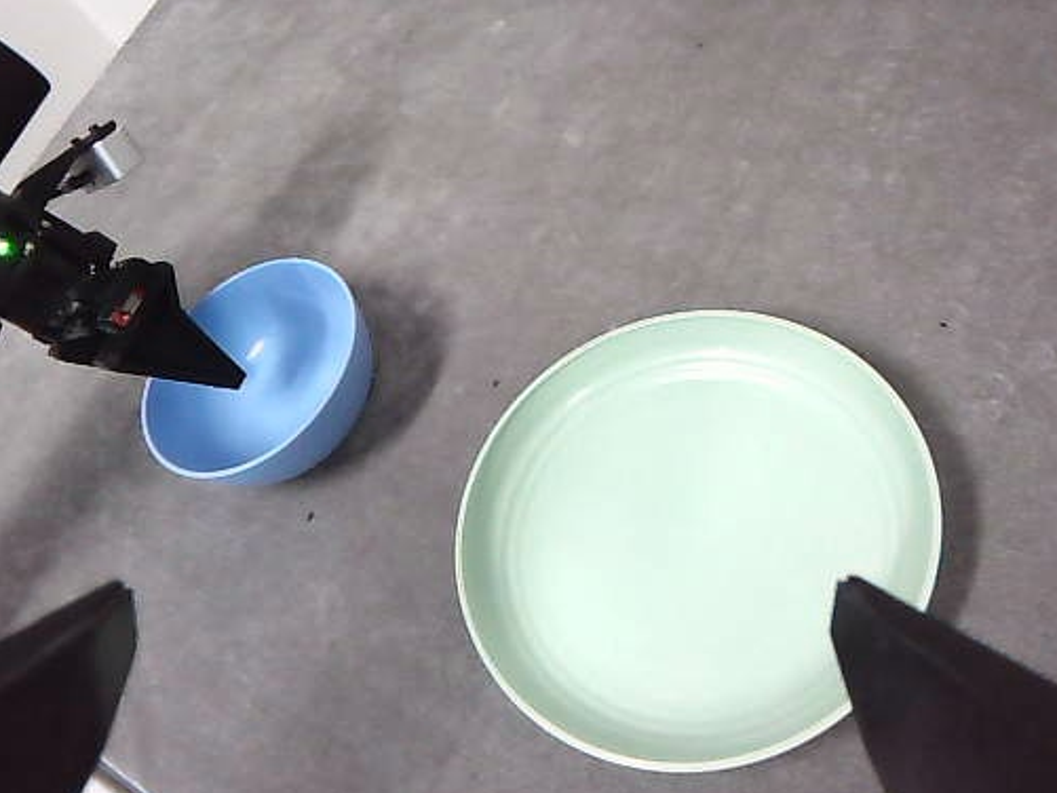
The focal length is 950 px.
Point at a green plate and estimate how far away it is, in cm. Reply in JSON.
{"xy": [699, 540], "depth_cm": 40.5}
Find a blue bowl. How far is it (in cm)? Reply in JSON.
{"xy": [268, 403], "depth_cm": 55.2}
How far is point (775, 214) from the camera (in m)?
0.48
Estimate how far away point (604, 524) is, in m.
0.42
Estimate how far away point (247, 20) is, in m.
0.82
